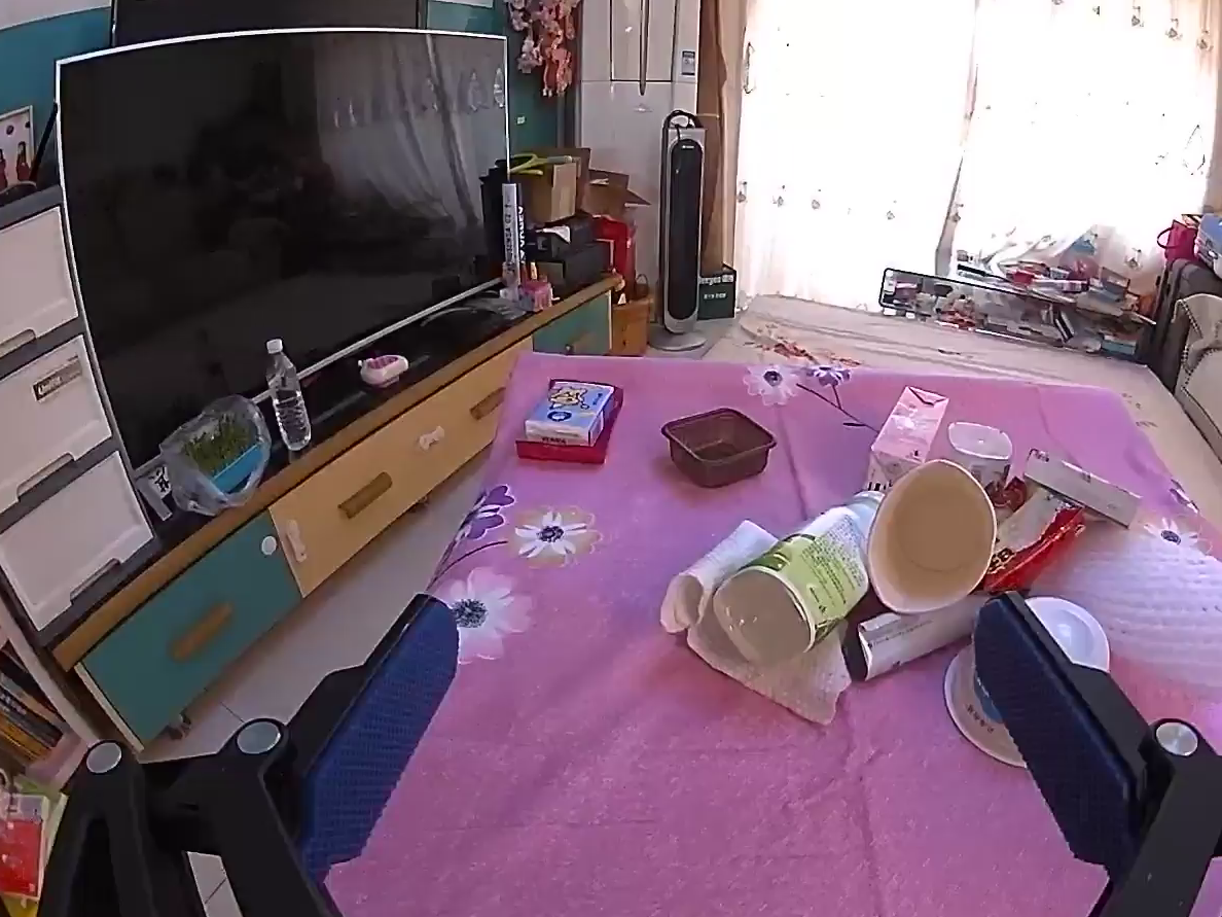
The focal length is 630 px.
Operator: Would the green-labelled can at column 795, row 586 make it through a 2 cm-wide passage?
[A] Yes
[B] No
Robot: B
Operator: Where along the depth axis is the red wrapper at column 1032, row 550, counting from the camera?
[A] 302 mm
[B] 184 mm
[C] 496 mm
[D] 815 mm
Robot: A
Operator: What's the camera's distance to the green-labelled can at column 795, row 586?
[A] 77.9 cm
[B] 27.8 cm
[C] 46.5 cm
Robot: B
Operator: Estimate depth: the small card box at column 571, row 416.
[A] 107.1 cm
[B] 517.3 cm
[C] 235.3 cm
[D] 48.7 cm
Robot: D
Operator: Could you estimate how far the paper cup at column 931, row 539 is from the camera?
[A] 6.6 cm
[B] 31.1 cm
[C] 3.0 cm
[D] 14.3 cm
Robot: B
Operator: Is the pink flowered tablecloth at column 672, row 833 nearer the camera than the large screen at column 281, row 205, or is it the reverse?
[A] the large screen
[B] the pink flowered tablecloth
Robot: B
